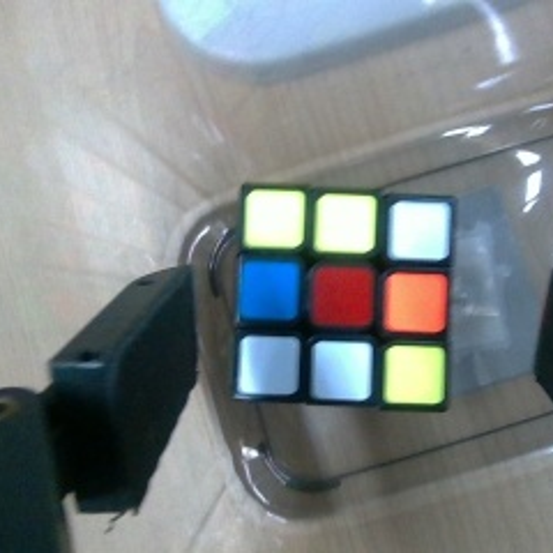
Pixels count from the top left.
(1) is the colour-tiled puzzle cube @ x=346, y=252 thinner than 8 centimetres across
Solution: Yes
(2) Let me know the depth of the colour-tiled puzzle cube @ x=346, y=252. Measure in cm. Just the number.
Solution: 12.9
